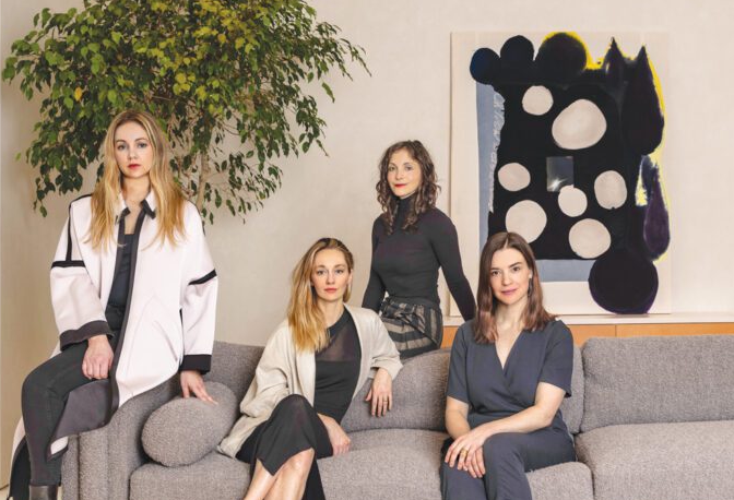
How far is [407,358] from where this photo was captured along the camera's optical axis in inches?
136

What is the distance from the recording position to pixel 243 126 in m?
4.20

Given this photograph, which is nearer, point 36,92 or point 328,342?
point 328,342

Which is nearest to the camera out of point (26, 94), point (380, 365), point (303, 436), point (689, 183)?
point (303, 436)

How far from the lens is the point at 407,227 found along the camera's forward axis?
3.55 meters

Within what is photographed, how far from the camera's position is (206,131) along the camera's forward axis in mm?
4215

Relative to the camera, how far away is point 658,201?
197 inches

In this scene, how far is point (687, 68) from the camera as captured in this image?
16.5ft

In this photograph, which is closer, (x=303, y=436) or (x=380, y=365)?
(x=303, y=436)

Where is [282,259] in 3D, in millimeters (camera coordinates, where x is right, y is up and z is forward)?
(-474, -53, 5048)

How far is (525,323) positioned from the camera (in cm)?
301

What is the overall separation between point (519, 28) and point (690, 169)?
1267 millimetres

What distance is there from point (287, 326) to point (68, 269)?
30.3 inches

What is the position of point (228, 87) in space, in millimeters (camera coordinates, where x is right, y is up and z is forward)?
(-608, 715, 3989)

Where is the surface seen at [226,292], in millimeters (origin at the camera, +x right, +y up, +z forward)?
(-784, -237, 5043)

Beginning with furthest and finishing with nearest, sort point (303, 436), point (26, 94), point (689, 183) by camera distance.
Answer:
point (689, 183)
point (26, 94)
point (303, 436)

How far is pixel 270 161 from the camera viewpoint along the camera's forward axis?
197 inches

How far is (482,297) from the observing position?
306cm

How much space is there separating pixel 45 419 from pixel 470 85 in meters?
3.07

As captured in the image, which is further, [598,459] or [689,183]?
[689,183]

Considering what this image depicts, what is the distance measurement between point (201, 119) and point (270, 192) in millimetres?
745

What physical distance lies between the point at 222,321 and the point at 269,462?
245cm

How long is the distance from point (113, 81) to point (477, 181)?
6.83 ft
